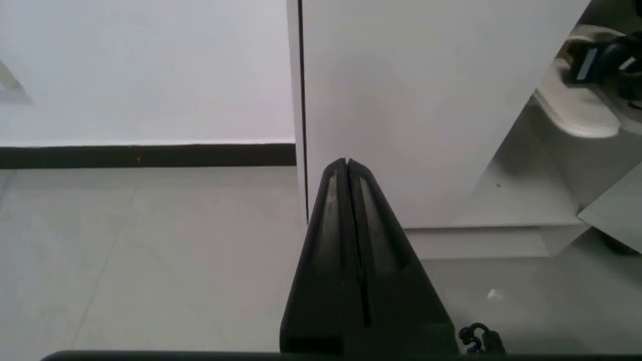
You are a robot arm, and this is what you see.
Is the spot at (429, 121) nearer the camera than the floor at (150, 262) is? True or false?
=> true
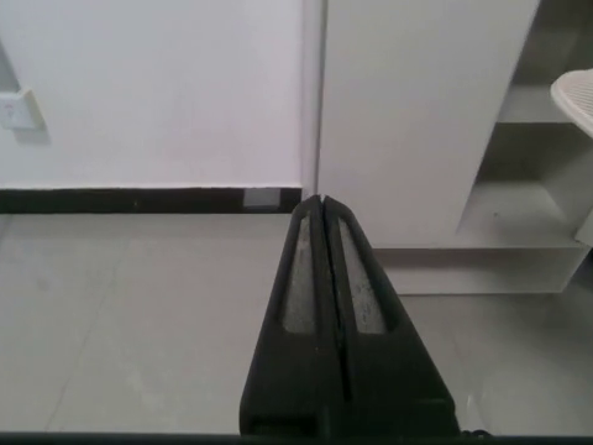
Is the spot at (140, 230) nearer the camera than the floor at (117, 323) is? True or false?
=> false
